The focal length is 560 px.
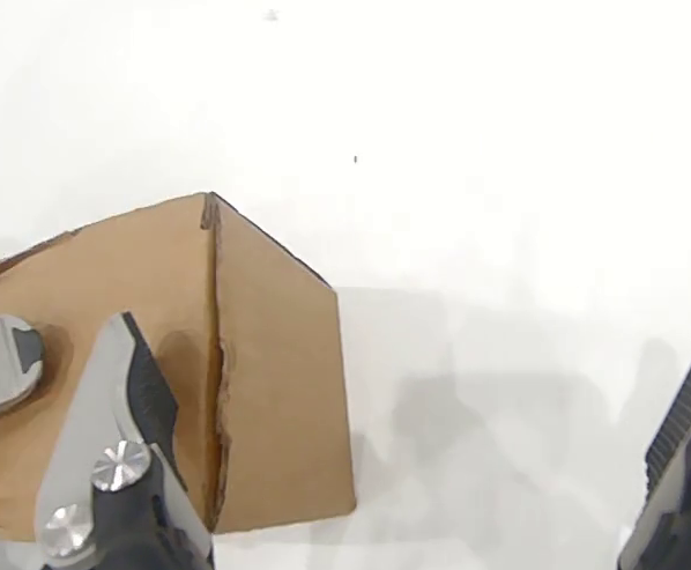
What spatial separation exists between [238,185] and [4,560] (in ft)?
0.588

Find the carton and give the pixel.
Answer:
(276, 390)

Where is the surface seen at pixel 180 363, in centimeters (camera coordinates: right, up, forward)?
(-3.6, -1.8, 13.0)

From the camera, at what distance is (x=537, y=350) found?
18.1 centimetres

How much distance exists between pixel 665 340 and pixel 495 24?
153 millimetres

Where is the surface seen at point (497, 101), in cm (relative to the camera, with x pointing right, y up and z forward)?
(6.4, 7.4, 22.2)

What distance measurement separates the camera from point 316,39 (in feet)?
0.893

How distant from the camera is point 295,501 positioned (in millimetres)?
156

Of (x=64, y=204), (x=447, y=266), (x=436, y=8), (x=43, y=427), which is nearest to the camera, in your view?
(x=43, y=427)

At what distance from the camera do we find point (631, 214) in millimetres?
186

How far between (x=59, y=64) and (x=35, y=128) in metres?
0.046

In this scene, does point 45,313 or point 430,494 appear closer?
point 45,313

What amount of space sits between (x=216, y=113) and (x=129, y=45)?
0.090 metres

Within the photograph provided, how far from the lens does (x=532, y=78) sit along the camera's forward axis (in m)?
0.220

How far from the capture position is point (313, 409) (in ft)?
0.568

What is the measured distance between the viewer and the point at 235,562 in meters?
0.194

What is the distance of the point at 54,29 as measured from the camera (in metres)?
0.353

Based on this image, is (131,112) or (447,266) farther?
(131,112)
